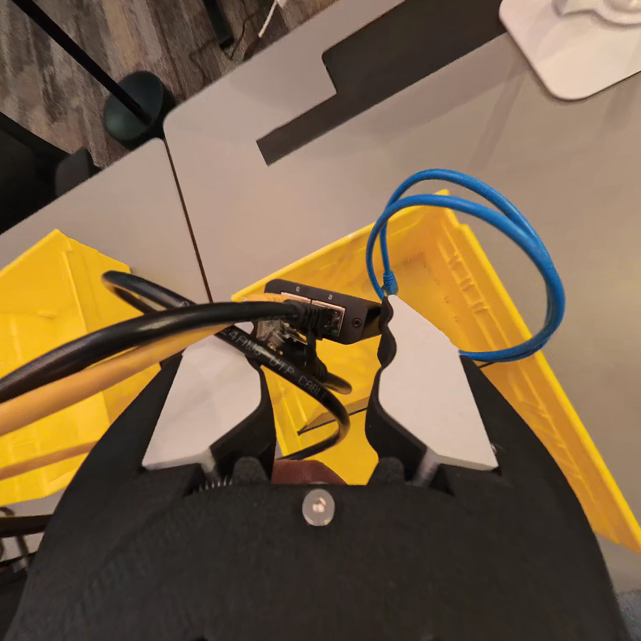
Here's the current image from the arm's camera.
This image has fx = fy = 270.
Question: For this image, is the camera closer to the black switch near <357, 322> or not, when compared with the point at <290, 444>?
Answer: yes

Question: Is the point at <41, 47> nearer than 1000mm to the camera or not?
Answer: no

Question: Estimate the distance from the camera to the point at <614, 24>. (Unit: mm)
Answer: 290mm

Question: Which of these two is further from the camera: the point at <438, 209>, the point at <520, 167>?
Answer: the point at <520, 167>

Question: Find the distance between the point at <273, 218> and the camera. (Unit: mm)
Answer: 376mm

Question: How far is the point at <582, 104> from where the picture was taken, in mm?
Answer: 294mm

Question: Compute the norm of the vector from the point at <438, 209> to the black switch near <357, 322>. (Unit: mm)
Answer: 168mm

